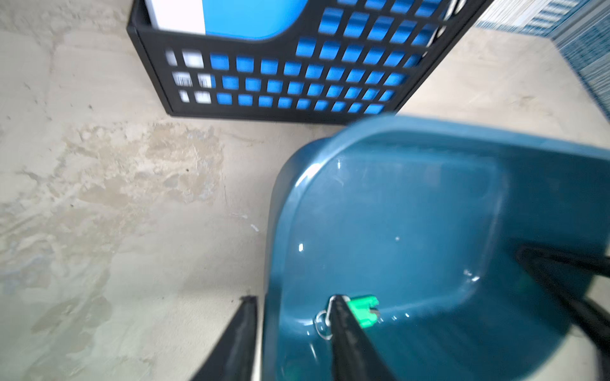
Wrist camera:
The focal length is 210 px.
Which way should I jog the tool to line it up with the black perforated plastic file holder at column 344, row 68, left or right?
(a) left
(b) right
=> (b)
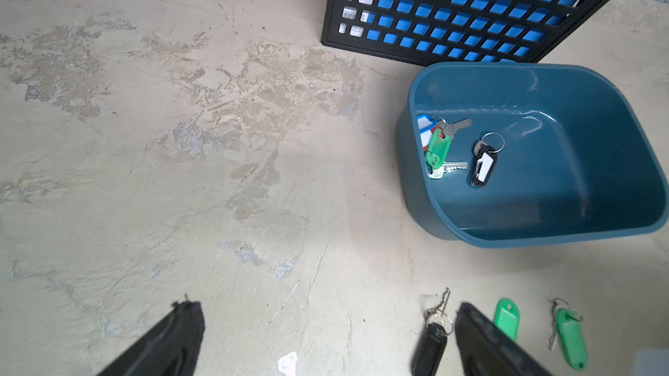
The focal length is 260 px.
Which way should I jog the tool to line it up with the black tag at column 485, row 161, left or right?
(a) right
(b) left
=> (a)
